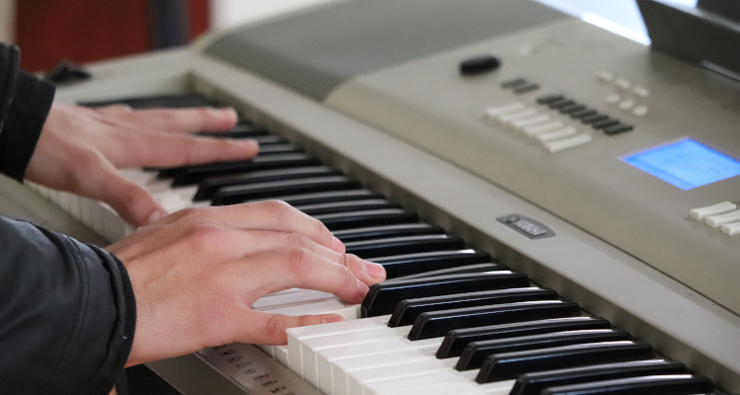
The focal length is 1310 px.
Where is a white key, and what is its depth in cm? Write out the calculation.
Location: (332, 341)
Opposite edges: (291, 357), (408, 328)
Size in the image = sqrt((408 - 291)**2 + (357 - 328)**2) = 121 px
Actual size ~ 5.9 cm
Depth = focal length * actual size / size in the image = 1310 * 5.9 / 121 = 63.9 cm
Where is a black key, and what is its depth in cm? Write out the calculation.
Location: (487, 316)
Opposite edges: (412, 328), (576, 304)
Size in the image = sqrt((576 - 412)**2 + (328 - 304)**2) = 166 px
Actual size ~ 8.3 cm
Depth = focal length * actual size / size in the image = 1310 * 8.3 / 166 = 65.5 cm
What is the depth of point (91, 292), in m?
0.64
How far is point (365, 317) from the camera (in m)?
0.68
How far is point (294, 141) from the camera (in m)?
0.92
